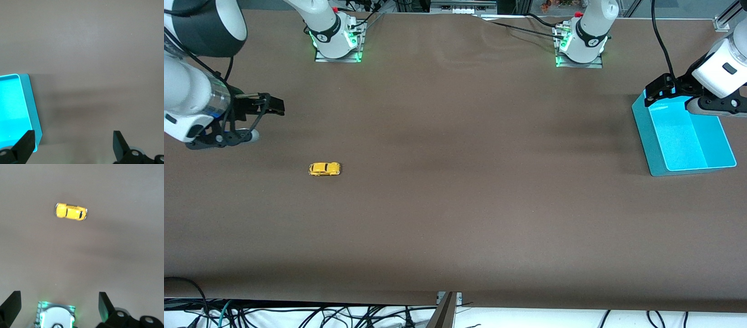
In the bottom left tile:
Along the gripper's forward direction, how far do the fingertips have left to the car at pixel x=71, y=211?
0.299 m
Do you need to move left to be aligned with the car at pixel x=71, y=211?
No
